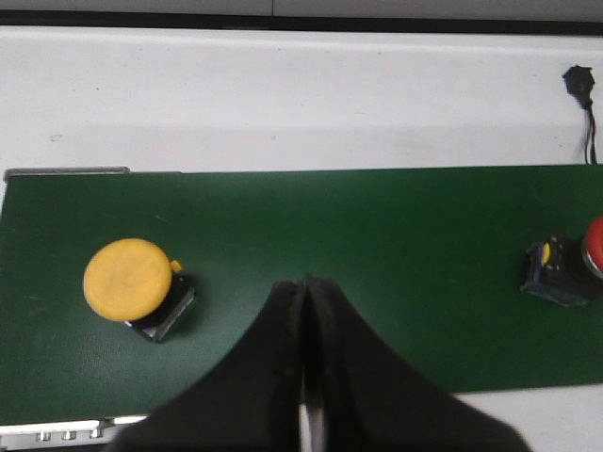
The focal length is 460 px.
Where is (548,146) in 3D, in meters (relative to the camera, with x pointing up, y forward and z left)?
(0.052, 0.415, -0.220)

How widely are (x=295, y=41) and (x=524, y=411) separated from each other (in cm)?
36.1

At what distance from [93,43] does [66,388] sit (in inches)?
11.88

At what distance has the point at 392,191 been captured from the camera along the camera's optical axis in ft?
1.03

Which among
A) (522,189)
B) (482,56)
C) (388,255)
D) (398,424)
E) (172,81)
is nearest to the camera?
(398,424)

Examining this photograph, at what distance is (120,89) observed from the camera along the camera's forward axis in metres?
0.41

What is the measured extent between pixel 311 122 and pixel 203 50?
12.3 cm

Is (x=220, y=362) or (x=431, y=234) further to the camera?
(x=431, y=234)

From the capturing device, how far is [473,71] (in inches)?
17.36

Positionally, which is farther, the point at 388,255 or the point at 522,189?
the point at 522,189

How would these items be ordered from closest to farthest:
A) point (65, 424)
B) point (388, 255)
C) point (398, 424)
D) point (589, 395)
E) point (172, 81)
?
point (398, 424) → point (65, 424) → point (388, 255) → point (589, 395) → point (172, 81)

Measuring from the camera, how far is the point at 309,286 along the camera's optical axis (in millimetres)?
113

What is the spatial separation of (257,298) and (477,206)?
0.16 m

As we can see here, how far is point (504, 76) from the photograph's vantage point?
1.447 ft

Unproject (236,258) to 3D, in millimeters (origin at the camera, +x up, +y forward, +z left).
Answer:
(-34, 290, 42)

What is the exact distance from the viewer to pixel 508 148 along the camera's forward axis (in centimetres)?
41.1

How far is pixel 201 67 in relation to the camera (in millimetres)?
420

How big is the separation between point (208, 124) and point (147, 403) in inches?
8.99

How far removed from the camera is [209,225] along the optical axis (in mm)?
296

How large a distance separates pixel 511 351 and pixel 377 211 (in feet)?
0.38

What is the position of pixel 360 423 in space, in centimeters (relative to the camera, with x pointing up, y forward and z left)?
(-2.9, 6.1, -0.8)

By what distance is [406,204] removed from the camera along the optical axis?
0.31 m

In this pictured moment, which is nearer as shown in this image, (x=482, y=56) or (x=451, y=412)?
(x=451, y=412)
